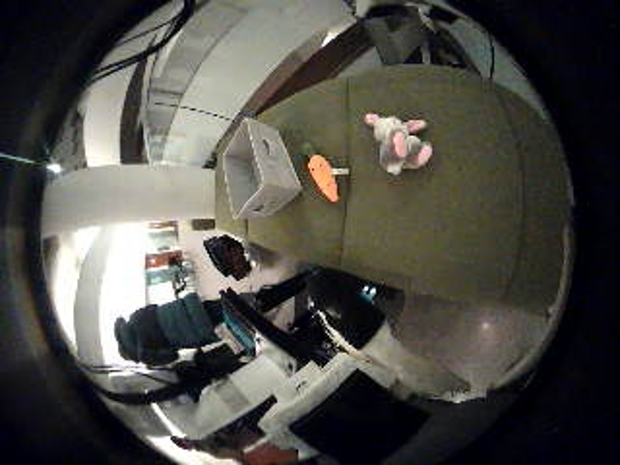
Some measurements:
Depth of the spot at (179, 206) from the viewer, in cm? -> 102.8 cm
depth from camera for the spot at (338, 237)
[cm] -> 46.3 cm
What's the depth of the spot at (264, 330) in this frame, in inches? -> 12.6 in
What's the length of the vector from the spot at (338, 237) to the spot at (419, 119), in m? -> 0.436 m
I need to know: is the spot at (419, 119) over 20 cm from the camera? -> yes
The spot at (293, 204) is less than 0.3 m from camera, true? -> no
